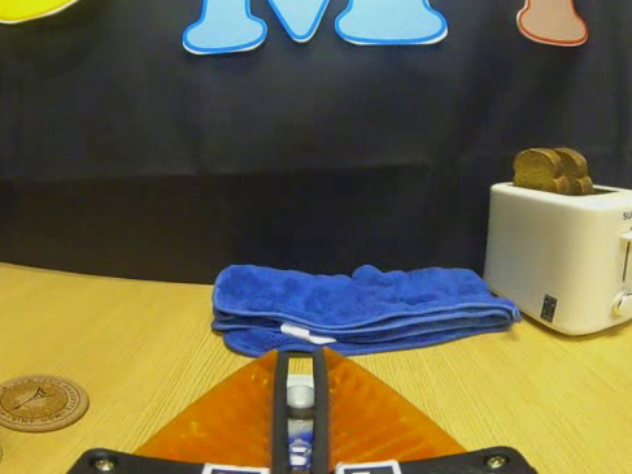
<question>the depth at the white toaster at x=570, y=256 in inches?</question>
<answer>I'd estimate 14.5 inches.</answer>
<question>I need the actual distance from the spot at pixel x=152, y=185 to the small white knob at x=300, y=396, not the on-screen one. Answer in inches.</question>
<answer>Roughly 20.9 inches in a straight line.</answer>
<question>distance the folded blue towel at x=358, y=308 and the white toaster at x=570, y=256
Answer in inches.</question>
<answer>Roughly 9.4 inches in a straight line.</answer>
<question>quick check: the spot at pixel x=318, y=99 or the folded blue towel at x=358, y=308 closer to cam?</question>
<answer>The closer one is the folded blue towel at x=358, y=308.</answer>
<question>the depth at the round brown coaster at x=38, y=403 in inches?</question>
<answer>Looks like 10.3 inches.</answer>
